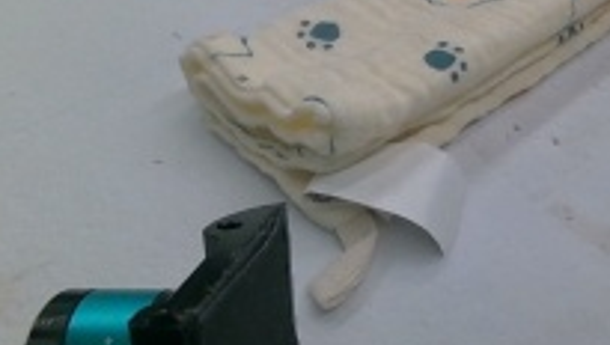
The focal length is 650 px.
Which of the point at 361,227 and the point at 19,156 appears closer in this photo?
the point at 361,227

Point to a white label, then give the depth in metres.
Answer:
[406, 191], 0.185 metres

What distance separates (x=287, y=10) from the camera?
272mm

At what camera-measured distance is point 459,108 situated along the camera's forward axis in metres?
0.209

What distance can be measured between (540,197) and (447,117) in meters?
0.039

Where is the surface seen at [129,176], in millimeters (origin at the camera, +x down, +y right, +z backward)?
(2, -52, -213)

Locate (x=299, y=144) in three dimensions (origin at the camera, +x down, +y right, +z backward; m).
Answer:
(-0.008, -0.001, -0.188)

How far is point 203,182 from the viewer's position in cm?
21.0

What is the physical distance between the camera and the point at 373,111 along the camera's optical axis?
0.183 m

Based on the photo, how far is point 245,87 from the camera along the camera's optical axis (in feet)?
0.666

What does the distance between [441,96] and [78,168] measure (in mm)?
115

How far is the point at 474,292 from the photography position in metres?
0.174

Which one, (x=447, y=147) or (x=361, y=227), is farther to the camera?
(x=447, y=147)

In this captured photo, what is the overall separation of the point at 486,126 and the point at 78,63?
148 mm

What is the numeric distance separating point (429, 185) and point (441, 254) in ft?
0.067

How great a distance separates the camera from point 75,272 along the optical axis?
190 millimetres

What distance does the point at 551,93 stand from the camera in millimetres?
229
